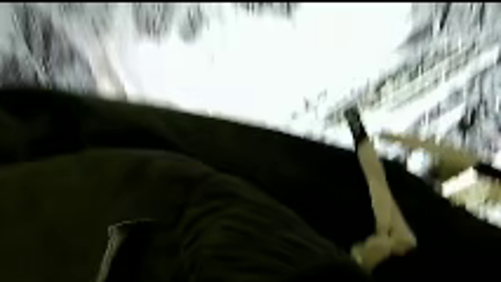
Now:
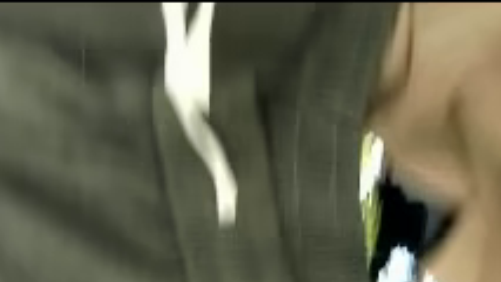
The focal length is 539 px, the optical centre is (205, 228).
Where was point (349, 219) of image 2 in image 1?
out of view
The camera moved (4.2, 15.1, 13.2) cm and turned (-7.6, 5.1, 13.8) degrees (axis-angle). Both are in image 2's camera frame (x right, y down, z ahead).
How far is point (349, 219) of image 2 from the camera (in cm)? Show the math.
Same point in image 1: out of view, so can't triangulate
Depth by eye ≈ 27.7 cm
